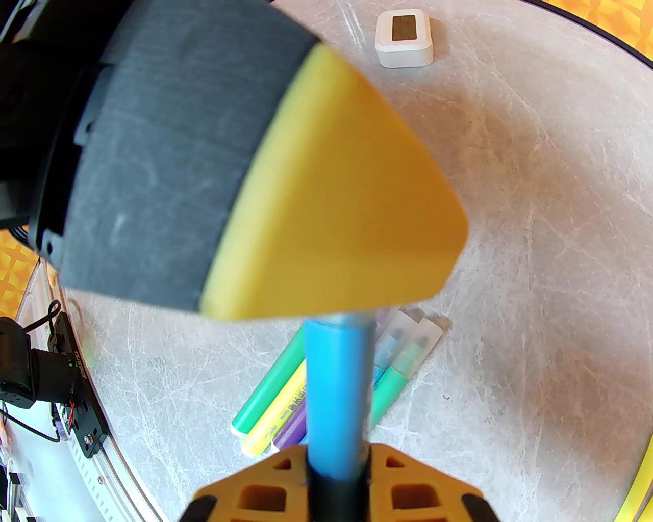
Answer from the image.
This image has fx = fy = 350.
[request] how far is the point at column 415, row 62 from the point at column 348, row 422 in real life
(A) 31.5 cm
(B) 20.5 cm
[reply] (A) 31.5 cm
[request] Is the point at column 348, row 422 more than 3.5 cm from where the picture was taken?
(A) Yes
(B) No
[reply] (A) Yes
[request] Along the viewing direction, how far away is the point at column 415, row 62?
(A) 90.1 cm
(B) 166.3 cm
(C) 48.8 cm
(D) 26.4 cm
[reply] (D) 26.4 cm
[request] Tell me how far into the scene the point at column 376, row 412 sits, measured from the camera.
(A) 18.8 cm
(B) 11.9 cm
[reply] (A) 18.8 cm
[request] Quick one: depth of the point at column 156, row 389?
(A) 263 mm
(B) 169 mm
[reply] (A) 263 mm
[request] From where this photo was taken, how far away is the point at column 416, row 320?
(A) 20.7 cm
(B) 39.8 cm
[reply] (A) 20.7 cm
